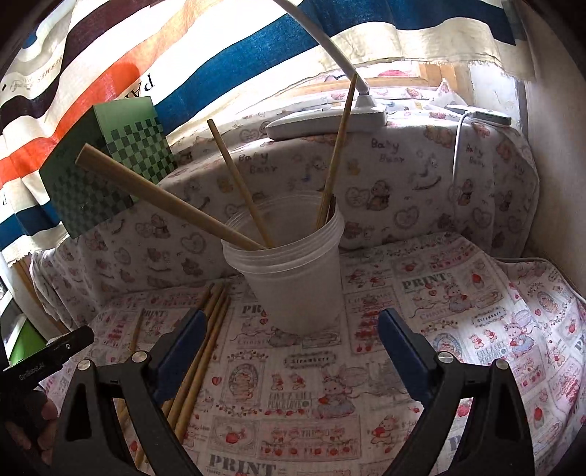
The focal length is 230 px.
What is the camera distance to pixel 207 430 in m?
0.130

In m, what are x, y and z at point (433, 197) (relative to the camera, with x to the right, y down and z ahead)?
(0.168, -0.059, 0.228)

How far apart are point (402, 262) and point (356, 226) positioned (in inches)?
2.72

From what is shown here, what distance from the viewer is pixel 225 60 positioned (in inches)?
8.85

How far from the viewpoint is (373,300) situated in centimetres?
21.0

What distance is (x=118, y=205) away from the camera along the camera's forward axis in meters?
0.203

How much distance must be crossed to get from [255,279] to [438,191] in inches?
8.99

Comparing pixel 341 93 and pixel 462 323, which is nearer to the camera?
pixel 462 323

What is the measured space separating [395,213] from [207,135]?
0.933 ft

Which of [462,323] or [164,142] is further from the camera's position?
[164,142]

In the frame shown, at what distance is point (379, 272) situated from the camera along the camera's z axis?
0.239m

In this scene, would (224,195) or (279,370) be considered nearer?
(279,370)

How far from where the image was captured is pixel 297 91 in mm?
268

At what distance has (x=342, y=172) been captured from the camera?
217mm

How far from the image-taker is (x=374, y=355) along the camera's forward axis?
0.531 ft

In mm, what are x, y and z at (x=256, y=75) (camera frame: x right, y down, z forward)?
(-52, -239, 244)

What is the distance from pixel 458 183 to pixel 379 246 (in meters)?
0.136
